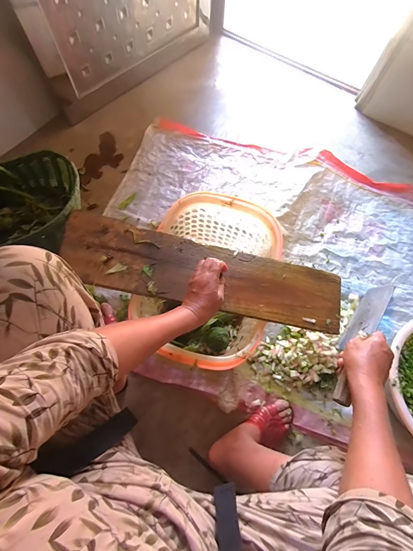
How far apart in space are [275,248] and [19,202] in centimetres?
71.6

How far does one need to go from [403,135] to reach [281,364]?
108.4cm

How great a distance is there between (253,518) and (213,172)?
0.949 meters

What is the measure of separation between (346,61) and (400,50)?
0.788 m

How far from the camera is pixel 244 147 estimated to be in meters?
1.041

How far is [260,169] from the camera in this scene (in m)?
0.997

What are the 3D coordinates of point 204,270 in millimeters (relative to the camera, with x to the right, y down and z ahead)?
(-3, -10, 529)

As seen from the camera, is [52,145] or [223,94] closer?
[52,145]

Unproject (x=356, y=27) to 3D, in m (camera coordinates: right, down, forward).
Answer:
(0.815, -1.342, 1.437)

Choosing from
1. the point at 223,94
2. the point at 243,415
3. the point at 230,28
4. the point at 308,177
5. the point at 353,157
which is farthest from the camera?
the point at 230,28

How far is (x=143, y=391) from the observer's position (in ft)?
2.324

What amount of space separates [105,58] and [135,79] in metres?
0.156

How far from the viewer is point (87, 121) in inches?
40.86

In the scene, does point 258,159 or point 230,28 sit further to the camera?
point 230,28

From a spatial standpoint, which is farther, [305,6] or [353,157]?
[305,6]

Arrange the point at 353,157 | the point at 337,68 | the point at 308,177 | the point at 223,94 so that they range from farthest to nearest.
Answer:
the point at 337,68 > the point at 223,94 > the point at 353,157 > the point at 308,177

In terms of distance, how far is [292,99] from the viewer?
1.190m

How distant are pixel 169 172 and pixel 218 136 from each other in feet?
0.879

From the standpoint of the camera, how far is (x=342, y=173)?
96.6cm

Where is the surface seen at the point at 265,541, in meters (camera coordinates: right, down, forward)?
(0.074, 0.336, 0.336)

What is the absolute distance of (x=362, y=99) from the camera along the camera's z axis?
1100mm

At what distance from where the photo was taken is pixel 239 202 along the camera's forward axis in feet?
2.167

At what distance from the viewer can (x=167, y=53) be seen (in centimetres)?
116.8
